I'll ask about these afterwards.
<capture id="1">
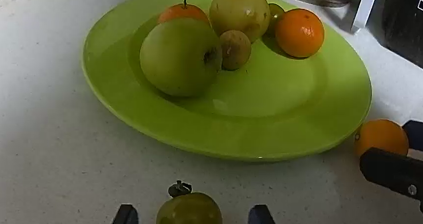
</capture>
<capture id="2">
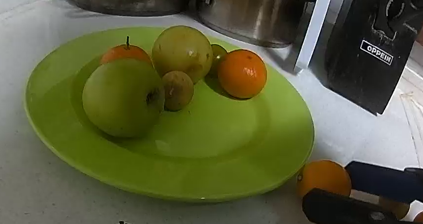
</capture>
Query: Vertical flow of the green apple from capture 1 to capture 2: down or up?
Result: down
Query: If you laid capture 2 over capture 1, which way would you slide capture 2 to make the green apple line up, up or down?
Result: up
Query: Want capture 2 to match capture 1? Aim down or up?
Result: down
